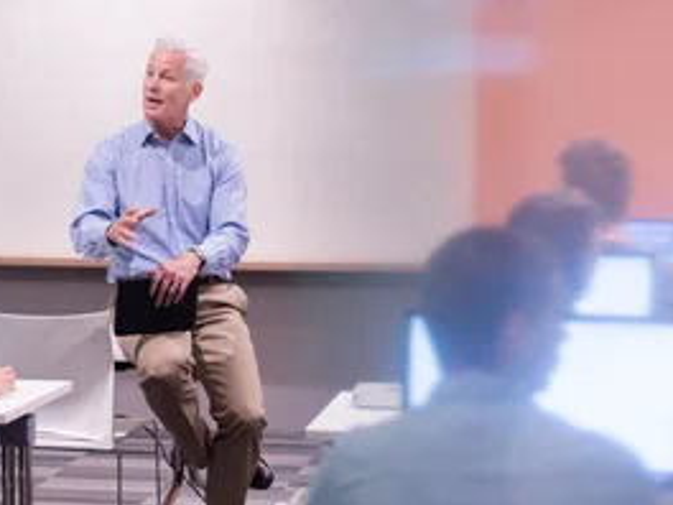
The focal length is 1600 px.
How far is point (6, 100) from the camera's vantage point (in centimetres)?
663

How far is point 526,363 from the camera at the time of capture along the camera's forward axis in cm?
208

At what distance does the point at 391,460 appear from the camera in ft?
6.93

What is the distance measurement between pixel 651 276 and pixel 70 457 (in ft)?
16.4

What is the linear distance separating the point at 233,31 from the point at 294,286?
1319 mm

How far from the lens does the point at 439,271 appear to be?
6.30 feet

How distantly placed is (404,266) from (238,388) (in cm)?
284

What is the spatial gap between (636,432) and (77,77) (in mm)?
4902

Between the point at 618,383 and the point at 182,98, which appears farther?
the point at 182,98

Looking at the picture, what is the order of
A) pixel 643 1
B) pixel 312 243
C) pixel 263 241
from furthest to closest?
pixel 263 241 → pixel 312 243 → pixel 643 1

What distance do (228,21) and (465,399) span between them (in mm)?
4429

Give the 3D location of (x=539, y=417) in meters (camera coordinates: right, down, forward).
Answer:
(0.25, 0.20, 1.97)

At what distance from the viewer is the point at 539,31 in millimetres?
1817

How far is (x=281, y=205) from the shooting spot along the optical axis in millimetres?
5196

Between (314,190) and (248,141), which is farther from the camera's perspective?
(248,141)

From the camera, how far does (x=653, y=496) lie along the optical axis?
6.40 feet

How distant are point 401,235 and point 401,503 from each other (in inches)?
14.3

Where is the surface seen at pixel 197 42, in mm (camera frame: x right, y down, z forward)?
(-572, -867, 6580)

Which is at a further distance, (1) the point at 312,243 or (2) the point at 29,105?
(2) the point at 29,105

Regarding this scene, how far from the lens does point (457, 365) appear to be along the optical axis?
2089 millimetres

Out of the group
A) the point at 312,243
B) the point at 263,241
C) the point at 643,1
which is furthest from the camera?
the point at 263,241

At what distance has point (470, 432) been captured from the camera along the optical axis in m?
2.01

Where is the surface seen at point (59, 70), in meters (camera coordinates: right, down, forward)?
(-1.16, -0.77, 6.66)
